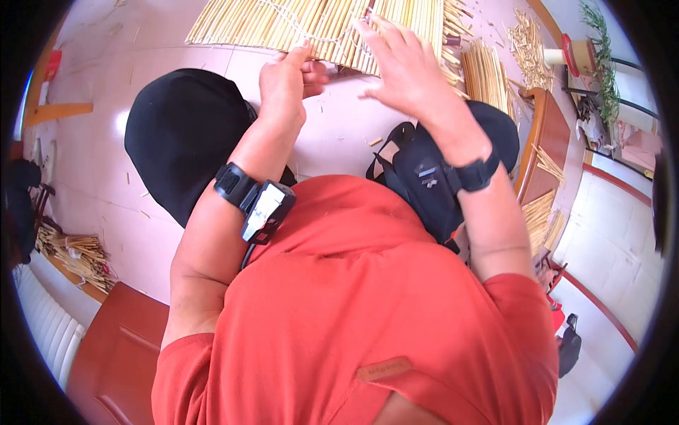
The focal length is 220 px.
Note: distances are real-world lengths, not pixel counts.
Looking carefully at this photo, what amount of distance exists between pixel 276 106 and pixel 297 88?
3.3cm

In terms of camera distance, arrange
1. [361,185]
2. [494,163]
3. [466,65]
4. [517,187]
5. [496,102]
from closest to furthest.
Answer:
[494,163] → [361,185] → [466,65] → [496,102] → [517,187]

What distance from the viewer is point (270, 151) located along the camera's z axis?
8.65 inches

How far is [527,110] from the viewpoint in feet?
2.486

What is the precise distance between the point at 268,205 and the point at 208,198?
2.95 inches

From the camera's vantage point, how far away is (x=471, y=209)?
24.6 centimetres

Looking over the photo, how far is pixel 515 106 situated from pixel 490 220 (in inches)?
39.11

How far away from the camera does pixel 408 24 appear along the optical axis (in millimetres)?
242

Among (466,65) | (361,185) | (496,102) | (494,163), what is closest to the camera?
(494,163)

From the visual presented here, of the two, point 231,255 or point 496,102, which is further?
point 496,102

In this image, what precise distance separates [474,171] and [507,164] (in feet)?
0.418

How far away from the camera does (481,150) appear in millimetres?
200

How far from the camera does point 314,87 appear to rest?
269mm

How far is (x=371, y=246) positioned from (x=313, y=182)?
13.6cm

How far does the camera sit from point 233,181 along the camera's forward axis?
0.677 feet

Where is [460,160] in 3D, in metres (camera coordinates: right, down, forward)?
(0.137, -0.048, 0.213)

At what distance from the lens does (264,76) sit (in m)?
0.211

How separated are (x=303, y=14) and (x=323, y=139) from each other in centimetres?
41.8

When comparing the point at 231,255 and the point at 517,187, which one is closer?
the point at 231,255

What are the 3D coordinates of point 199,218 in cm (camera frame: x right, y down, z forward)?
(-15.3, 1.7, 20.5)

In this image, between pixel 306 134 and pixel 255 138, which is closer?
pixel 255 138

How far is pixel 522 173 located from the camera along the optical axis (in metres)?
0.723

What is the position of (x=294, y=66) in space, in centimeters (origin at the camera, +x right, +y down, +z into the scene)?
(-5.0, -15.5, 20.9)
